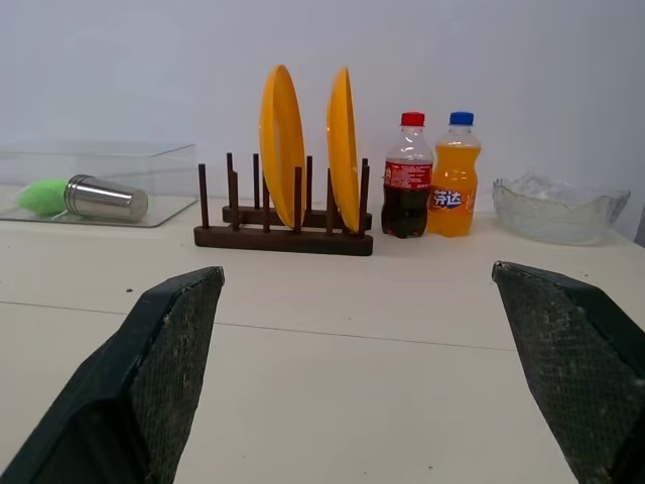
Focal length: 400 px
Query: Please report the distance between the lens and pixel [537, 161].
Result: That's 61.0 centimeters.
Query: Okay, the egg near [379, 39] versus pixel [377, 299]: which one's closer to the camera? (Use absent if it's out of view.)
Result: absent
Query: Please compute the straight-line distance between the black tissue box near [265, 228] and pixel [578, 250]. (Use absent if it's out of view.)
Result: absent
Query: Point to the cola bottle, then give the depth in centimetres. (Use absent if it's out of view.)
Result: [404, 175], 47.7 centimeters
